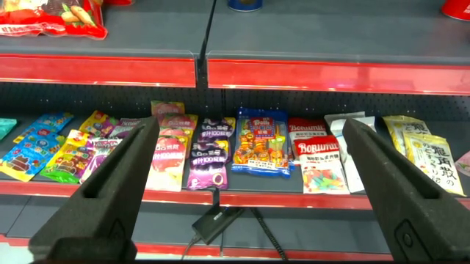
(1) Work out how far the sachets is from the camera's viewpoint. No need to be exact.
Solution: Approximately 0.71 meters.
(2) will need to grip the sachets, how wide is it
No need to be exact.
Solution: Around 0.16 meters, I'd say.
